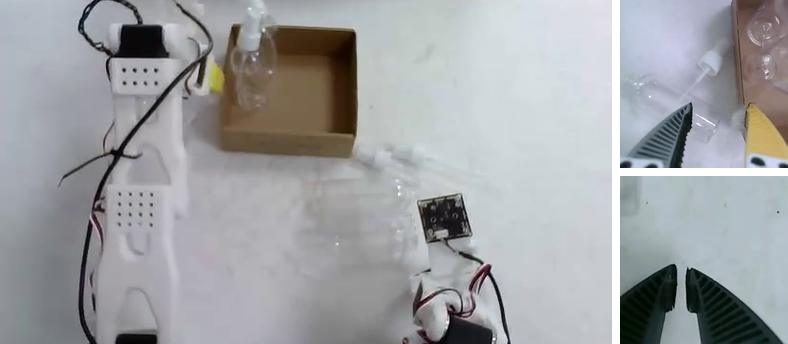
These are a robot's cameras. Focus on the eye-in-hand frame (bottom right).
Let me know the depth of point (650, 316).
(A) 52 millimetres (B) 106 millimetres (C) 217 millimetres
B
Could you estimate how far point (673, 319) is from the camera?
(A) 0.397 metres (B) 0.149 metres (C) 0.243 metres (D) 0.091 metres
B
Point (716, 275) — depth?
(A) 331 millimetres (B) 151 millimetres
B
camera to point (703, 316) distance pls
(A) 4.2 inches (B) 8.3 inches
A
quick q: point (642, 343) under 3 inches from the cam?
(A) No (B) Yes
A
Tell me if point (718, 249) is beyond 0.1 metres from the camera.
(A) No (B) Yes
B
